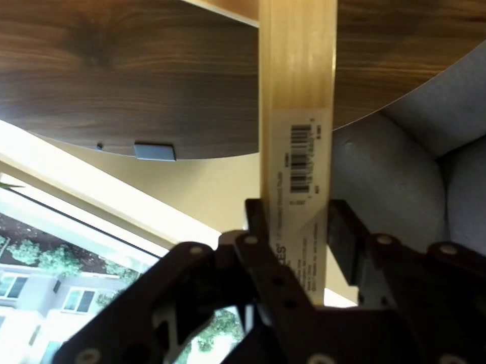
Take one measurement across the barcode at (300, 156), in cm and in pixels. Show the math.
True span ≈ 2.9 cm
Opposite edges: (300, 125), (300, 192)
Span in the image = 192 - 125 = 67 px
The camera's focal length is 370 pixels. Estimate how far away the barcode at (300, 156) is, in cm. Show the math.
Depth = focal length * true span / span in the image = 370 * 2.9 / 67 = 16.0 cm
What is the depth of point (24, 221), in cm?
101.3
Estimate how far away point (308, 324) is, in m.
0.078
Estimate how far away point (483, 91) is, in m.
1.029
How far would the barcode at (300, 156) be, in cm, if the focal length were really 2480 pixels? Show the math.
Depth = focal length * true span / span in the image = 2480 * 2.9 / 67 = 107.3 cm
